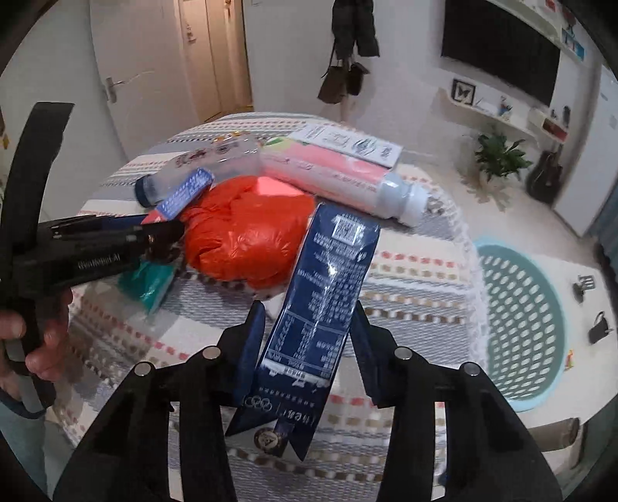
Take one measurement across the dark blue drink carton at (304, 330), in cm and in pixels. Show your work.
Real size: about 3.0 cm
Opposite edges: (277, 319), (344, 346)
Size in the image = sqrt((344 - 277)^2 + (346 - 319)^2) = 72 px
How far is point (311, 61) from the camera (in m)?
1.24
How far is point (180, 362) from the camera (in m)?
0.14
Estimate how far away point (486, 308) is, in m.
0.16
